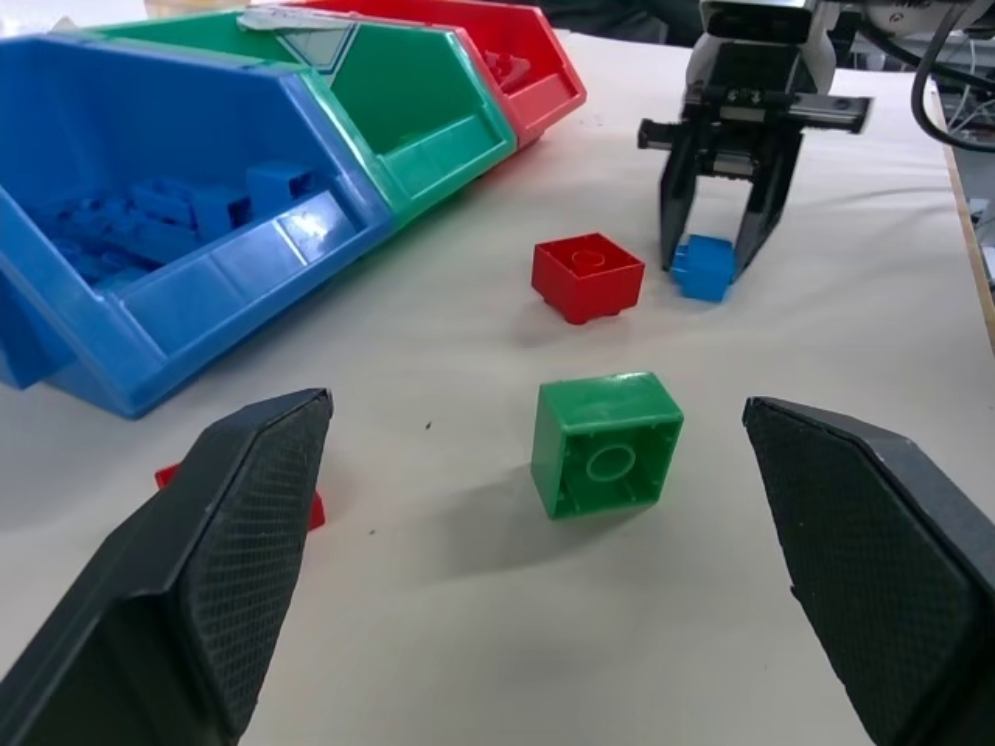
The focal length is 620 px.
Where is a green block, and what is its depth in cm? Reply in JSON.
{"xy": [607, 431], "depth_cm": 15.2}
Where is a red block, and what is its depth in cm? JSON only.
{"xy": [585, 275], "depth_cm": 22.8}
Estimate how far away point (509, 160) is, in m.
0.388
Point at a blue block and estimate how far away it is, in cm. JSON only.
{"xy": [703, 271], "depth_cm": 25.3}
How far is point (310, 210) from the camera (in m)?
0.215
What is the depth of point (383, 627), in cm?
13.7
